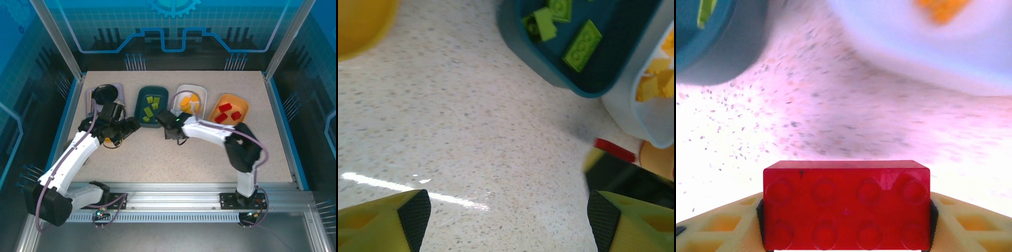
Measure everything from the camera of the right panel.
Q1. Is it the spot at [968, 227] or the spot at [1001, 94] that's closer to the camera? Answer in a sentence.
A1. Comparing the spot at [968, 227] with the spot at [1001, 94], the nearer to the camera is the spot at [968, 227].

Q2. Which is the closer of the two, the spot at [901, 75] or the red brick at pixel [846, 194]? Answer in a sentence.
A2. Of the spot at [901, 75] and the red brick at pixel [846, 194], the camera is closer to the red brick at pixel [846, 194].

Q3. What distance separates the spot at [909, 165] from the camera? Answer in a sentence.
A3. The distance from the camera to the spot at [909, 165] is 81 mm.

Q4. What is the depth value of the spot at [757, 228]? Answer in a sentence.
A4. The estimated depth of the spot at [757, 228] from the camera is 69 mm.

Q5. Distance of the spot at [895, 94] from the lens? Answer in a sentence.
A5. From where the picture was taken, the spot at [895, 94] is about 150 mm away.

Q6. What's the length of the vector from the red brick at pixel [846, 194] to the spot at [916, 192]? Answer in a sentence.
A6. The estimated distance from the spot at [916, 192] to the red brick at pixel [846, 194] is 25 mm.

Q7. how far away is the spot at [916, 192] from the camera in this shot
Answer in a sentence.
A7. The estimated depth of the spot at [916, 192] from the camera is 74 mm.

